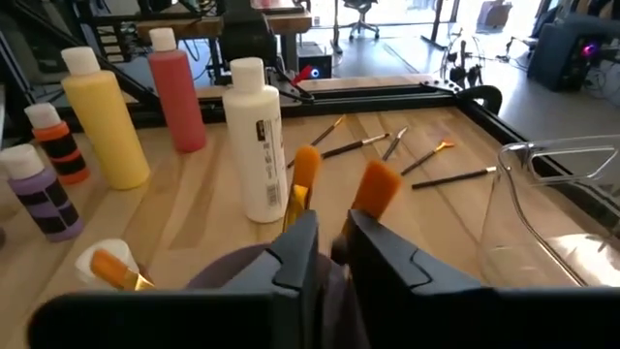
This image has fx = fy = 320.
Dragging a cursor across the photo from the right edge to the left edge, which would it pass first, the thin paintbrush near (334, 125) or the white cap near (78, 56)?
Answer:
the thin paintbrush
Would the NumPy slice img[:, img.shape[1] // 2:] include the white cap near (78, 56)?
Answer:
no
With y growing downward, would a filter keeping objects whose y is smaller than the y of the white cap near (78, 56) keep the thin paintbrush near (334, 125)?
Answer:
no
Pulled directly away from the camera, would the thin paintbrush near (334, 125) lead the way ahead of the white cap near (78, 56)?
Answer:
yes
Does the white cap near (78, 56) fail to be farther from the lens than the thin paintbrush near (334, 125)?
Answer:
yes
